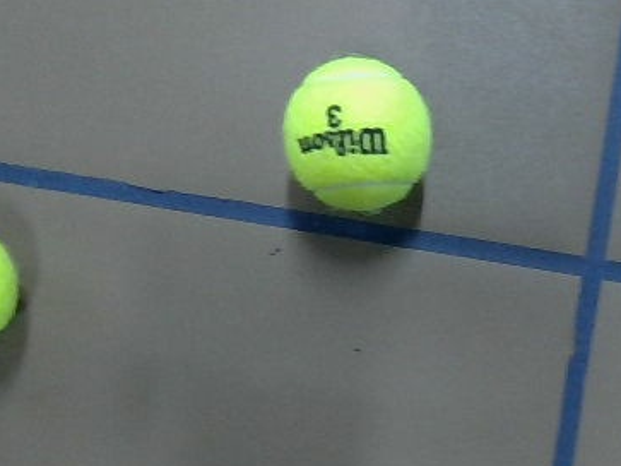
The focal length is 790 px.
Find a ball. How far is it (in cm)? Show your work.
Position in the image: (356, 120)
Edge pixels: (297, 87), (416, 180)
Span in the image = sqrt((416 - 297)**2 + (180 - 87)**2) = 151 px
Real span ~ 6.6 cm
Distance = focal length * real span / span in the image = 790 * 6.6 / 151 = 34.5 cm
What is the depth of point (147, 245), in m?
0.406
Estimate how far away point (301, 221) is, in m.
0.402
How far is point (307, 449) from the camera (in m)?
0.398
